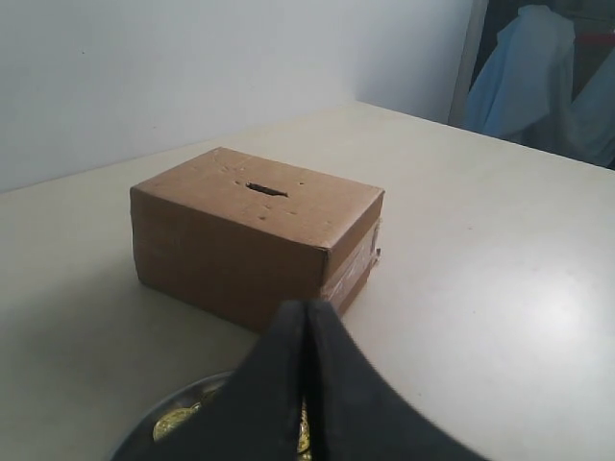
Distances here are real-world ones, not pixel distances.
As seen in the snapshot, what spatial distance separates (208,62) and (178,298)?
0.455 meters

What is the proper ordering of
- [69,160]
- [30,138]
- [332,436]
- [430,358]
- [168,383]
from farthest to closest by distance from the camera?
[69,160] > [30,138] > [430,358] > [168,383] > [332,436]

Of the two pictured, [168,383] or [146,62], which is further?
[146,62]

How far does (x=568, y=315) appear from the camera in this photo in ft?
1.509

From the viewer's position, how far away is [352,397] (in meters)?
0.075

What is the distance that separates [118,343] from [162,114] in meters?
0.439

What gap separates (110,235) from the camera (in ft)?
1.754

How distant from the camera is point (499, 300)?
47.5 cm

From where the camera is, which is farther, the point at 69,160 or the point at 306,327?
the point at 69,160

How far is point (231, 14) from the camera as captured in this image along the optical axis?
0.763m

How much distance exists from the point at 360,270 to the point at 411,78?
0.943m

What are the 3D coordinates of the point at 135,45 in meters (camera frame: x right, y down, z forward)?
(-0.237, -0.228, 0.666)

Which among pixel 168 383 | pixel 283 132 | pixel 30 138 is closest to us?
pixel 168 383

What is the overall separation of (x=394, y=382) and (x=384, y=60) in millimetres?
918

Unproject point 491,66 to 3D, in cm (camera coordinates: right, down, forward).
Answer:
(71.5, -54.8, 183.6)

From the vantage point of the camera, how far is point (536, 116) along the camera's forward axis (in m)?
1.868

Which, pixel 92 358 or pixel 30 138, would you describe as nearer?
pixel 92 358

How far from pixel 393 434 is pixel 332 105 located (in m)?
1.023

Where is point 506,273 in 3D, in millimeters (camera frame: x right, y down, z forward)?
(218, 70, 517)

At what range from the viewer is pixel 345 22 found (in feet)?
3.205

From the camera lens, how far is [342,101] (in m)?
1.075

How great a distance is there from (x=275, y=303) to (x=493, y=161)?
0.570 meters

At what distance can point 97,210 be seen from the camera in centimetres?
58.3
